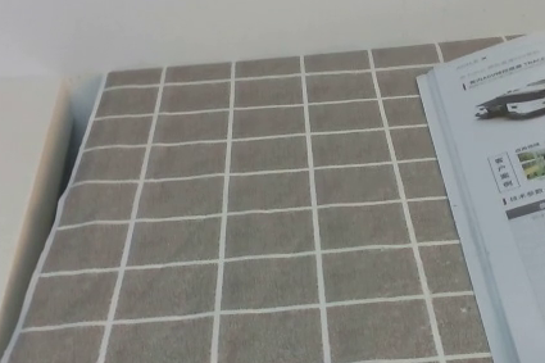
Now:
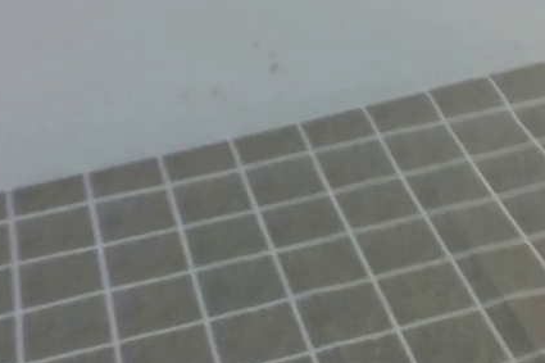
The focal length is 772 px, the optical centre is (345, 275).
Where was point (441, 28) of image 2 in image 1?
out of view
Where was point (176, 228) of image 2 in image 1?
[374, 97]
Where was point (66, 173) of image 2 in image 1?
[280, 50]
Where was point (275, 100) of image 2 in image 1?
[480, 3]
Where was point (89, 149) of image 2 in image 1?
[305, 28]
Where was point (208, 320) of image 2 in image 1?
[398, 161]
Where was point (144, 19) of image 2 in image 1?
out of view
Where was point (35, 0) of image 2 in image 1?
out of view
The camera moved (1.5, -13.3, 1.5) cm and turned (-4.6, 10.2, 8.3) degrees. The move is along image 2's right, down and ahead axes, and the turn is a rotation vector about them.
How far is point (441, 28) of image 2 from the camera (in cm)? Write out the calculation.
Match in image 1: out of view, so can't triangulate
Estimated depth: about 57.8 cm
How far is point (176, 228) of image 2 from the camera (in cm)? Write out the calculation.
Match in image 1: (374, 97)
Lens distortion: small
Without the rotation = (374, 97) rotated by (4.6, -10.2, -8.3) degrees = (204, 35)
Shift in y = 35 - 228 = -193 px
Pixels from centre = 35 - 275 = -240 px
Depth = (focal length * move down - pixels from centre * move ahead) / shift = (772 * (-13.3) - (-240) * 1.5) / (-193) = (-10267.6 - (-360)) / (-193) = -9907.6 / (-193) = 51.3 cm
